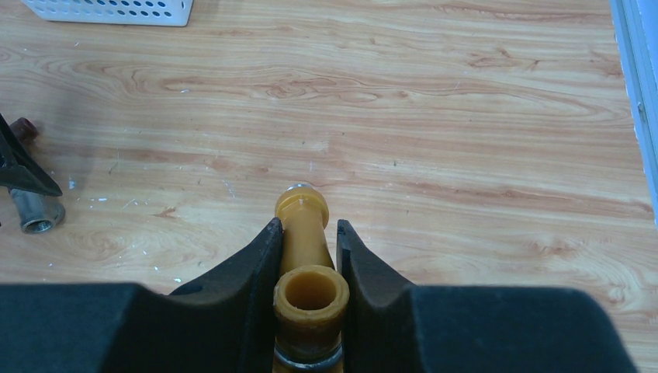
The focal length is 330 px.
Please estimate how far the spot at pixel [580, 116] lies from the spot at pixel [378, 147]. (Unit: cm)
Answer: about 23.8cm
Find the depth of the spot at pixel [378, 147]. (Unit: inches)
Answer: about 14.6in
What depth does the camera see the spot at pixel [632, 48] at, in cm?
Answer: about 41.1cm
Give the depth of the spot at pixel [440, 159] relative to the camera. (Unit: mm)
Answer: about 366mm
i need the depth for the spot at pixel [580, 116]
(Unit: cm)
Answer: about 38.0cm
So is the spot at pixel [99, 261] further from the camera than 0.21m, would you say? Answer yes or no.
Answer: yes
